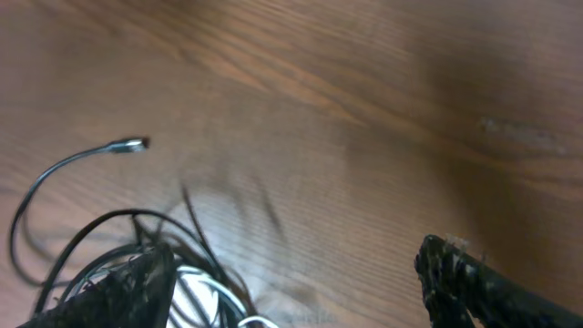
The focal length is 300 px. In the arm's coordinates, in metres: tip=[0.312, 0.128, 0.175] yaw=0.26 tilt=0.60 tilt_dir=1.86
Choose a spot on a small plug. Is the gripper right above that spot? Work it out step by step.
Small plug: pixel (132, 145)
Spot straight below the gripper: (293, 233)
Gap right in the picture ≈ -0.161 m
Gap up in the picture ≈ 0.084 m
Picture right, in the arm's axes = (cos(yaw), sin(yaw)) = (cos(0.26), sin(0.26)) = (0.966, 0.257)
Picture up, in the arm's axes = (-sin(yaw), cos(yaw)) = (-0.257, 0.966)
Move = gap right · picture right + gap up · picture up = -0.161 · (0.966, 0.257) + 0.084 · (-0.257, 0.966) = (-0.177, 0.040) m
Goal = tip + move = (0.312, 0.128) + (-0.177, 0.040) = (0.135, 0.168) m
Length of the move = √((-0.177)² + 0.040²) = 0.181 m
Lined up (within 0.02 m)? 0.181 ≥ 0.02, so no
